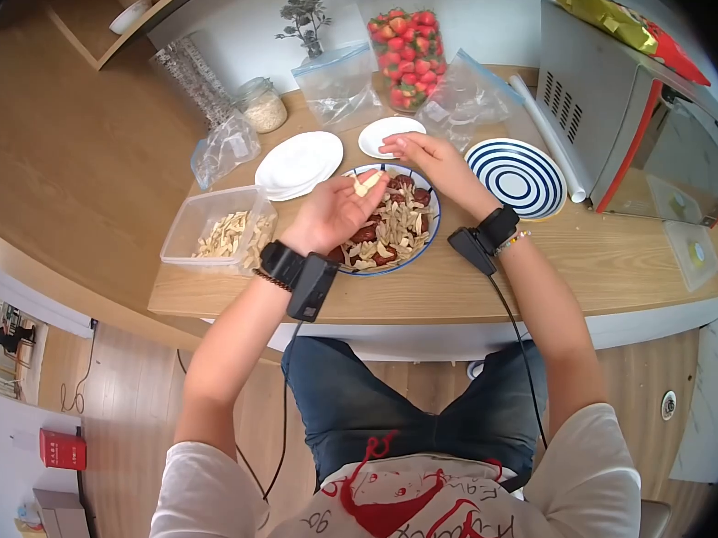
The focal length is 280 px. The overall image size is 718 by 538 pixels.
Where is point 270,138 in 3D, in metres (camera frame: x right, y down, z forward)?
(-0.217, -0.332, 0.630)

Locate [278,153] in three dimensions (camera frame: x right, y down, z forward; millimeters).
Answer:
(-166, -246, 544)

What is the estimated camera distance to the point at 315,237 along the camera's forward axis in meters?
0.29

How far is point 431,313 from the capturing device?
370 mm

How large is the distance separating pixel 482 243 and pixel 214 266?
0.45 metres

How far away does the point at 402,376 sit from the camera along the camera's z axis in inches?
43.99

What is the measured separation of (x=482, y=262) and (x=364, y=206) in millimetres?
163

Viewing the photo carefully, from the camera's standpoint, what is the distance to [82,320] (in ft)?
5.61

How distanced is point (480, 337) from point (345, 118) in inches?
28.86

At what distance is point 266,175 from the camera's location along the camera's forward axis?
52.9cm

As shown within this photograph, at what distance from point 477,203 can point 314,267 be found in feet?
0.65

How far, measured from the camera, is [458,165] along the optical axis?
0.30 meters

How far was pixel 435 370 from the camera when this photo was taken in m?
1.09

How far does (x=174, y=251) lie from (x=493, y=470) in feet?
2.39

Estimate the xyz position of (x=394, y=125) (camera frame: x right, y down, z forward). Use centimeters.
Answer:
(7.4, -28.8, 51.1)

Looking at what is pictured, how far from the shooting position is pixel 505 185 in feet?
1.31

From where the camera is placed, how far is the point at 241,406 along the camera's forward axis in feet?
3.85
